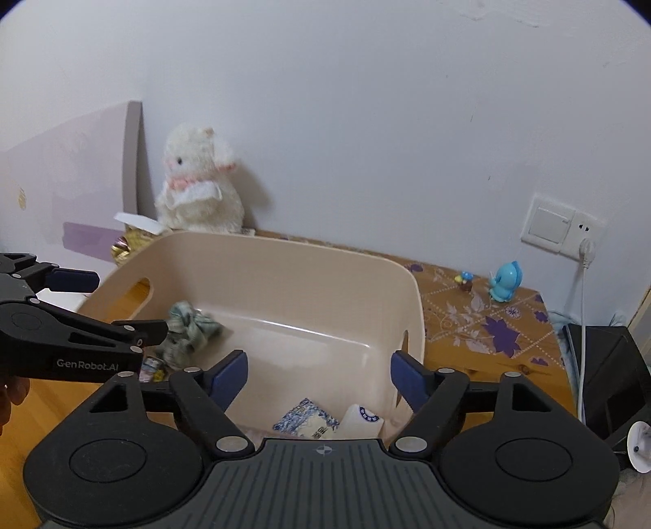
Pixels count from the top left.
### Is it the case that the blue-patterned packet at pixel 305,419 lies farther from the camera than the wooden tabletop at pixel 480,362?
No.

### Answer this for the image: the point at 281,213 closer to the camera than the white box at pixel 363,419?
No.

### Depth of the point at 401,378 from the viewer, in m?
0.118 m.

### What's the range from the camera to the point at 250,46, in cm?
39.3 cm.

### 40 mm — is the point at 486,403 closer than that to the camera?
No.

